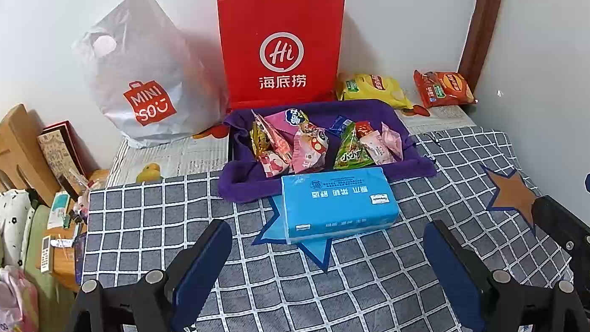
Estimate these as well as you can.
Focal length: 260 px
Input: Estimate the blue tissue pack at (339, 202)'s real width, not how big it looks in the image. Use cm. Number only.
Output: 9.3
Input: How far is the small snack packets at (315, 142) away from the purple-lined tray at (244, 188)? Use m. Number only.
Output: 0.132
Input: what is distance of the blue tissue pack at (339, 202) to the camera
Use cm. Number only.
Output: 34.1
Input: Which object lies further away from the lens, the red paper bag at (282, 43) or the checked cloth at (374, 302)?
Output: red paper bag
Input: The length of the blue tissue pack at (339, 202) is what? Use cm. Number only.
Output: 15.2
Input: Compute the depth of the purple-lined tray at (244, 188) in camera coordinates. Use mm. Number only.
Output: 374
